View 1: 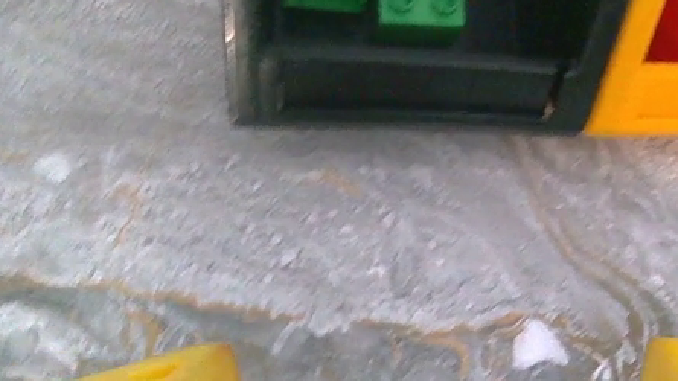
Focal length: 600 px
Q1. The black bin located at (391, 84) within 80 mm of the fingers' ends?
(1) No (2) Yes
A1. 1

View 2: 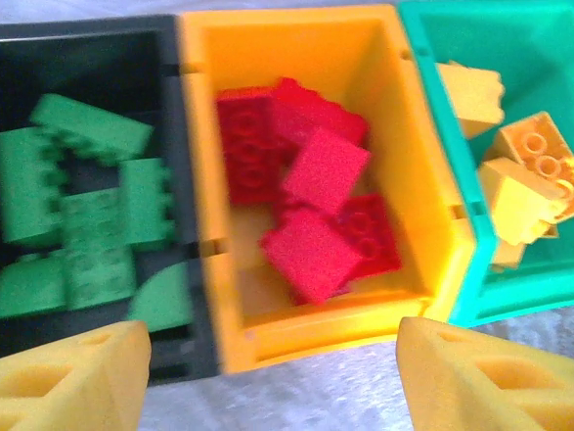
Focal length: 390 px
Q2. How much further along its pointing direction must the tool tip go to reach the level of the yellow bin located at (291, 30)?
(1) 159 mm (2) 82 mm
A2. 1

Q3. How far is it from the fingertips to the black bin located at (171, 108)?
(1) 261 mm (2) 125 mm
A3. 2

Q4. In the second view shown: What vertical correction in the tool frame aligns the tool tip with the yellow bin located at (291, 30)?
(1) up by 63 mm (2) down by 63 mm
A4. 1

